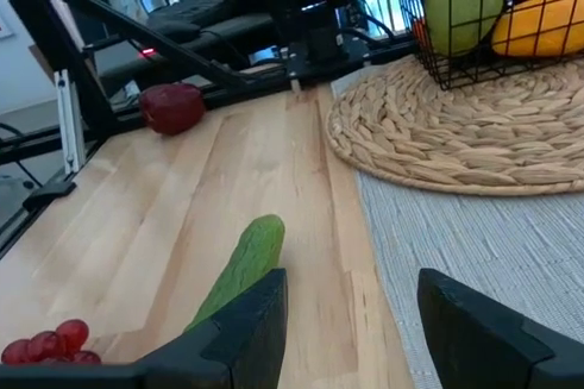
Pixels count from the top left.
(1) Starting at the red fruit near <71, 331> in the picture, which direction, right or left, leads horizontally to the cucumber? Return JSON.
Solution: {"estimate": "right"}
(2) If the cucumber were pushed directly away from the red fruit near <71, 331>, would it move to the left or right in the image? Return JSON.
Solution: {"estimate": "right"}
